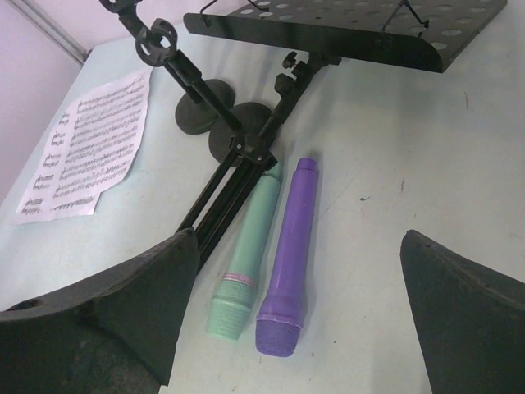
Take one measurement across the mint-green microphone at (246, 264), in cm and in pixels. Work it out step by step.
Physical span ~ 21.4 cm
Edge pixels: (220, 337), (281, 172)
Apparent span = sqrt((281 - 220)**2 + (337 - 172)**2) = 176 px
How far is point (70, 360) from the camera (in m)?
0.067
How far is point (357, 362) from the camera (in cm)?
34.4
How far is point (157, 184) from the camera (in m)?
0.566
